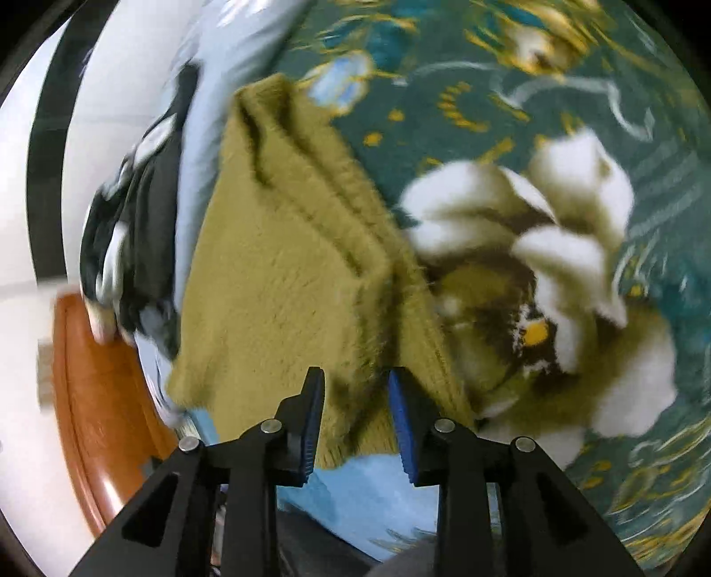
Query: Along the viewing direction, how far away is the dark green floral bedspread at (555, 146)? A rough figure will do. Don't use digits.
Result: seven centimetres
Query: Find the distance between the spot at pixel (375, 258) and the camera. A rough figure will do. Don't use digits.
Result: twelve centimetres
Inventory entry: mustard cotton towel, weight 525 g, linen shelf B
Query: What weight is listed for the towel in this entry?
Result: The listed weight is 525 g.
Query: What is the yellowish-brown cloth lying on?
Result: It is lying on fabric with a floral pattern.
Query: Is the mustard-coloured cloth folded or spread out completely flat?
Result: It is loosely folded, with a raised fold running along it.
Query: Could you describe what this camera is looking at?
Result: A fisheye view looks down past two dark gripper fingers at a mustard-coloured cloth lying on patterned fabric with big flowers on it. Dark and white fabric is bunched up toward the upper left, and a smooth reddish-brown surface shows at the left edge.
